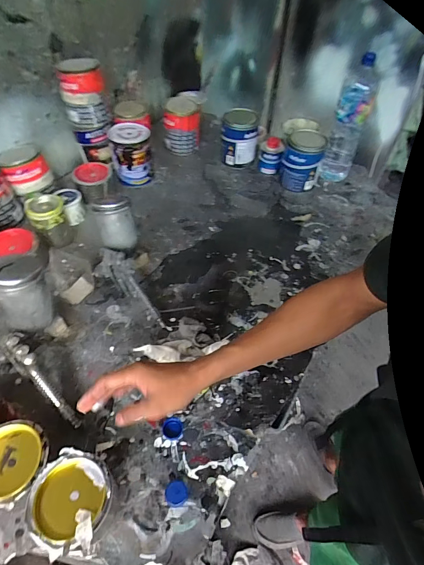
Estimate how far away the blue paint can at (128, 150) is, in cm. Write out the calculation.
Opposite edges: (129, 122), (134, 186)
Physical size ≈ 18.0 cm
Apparent size = √((134 - 129)² + (186 - 122)²) = 64 px
Focal length ≈ 330 px
Distance = focal length · physical size / apparent size = 330 · 18.0 / 64 = 92.8 cm
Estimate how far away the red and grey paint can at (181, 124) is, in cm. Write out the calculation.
Opposite edges: (184, 93), (184, 156)
Physical size ≈ 19.3 cm
Apparent size = 156 - 93 = 63 px
Distance = focal length · physical size / apparent size = 330 · 19.3 / 63 = 101.1 cm
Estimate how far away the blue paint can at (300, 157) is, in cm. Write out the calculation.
Opposite edges: (310, 129), (293, 192)
Physical size ≈ 18.1 cm
Apparent size = √((310 - 293)² + (192 - 129)²) = 65 px
Distance = focal length · physical size / apparent size = 330 · 18.1 / 65 = 91.9 cm
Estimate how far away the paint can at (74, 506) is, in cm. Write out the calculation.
Opposite edges: (72, 448), (73, 560)
Physical size ≈ 14.6 cm
Apparent size = √((73 - 72)² + (560 - 448)²) = 112 px
Distance = focal length · physical size / apparent size = 330 · 14.6 / 112 = 43.0 cm
